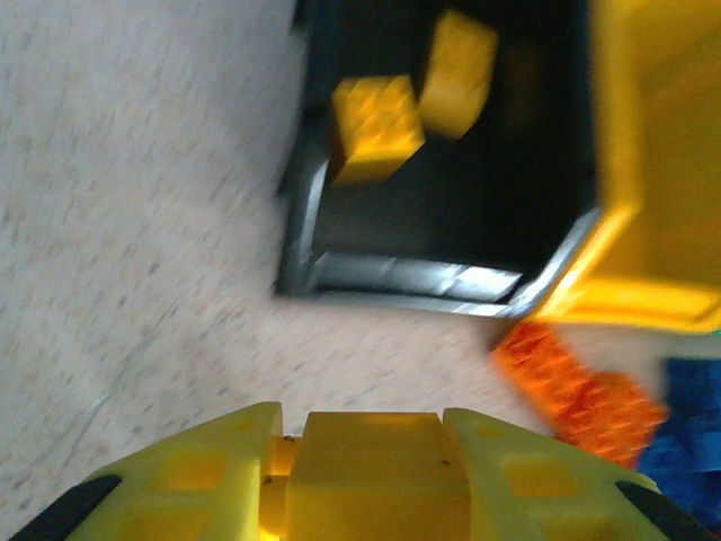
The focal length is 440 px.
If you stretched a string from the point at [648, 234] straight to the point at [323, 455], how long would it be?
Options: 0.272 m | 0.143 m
0.272 m
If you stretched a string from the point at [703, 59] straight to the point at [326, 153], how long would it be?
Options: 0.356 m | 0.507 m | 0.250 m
0.250 m
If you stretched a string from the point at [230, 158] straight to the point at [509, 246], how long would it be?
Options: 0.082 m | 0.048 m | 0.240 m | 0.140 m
0.140 m
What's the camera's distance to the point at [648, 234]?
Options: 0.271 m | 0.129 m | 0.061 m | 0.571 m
0.271 m
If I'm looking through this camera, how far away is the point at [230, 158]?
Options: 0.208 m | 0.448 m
0.208 m
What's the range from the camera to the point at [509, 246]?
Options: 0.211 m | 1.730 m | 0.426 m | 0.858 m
0.211 m
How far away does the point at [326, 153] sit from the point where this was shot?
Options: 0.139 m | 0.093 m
0.139 m
